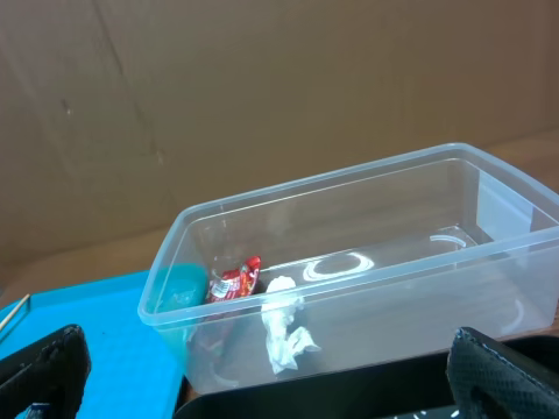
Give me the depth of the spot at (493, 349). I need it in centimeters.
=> Its depth is about 8.0 cm.
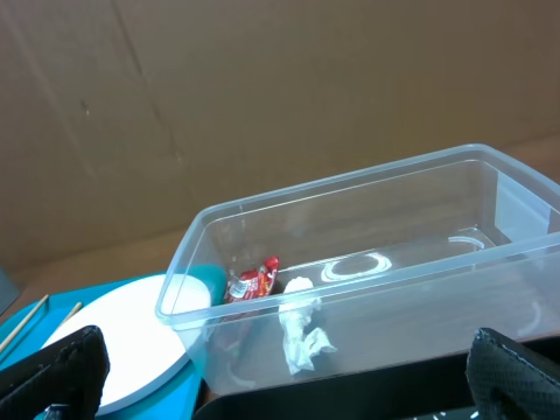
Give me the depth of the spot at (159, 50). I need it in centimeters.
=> Its depth is about 53.2 cm.
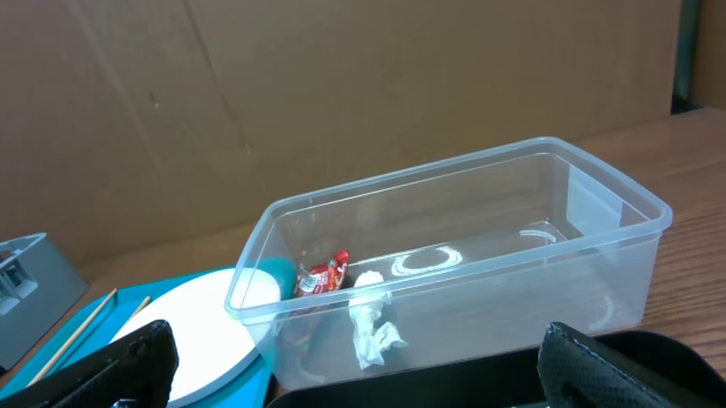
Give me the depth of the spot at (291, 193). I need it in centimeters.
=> Its depth is about 62.9 cm.
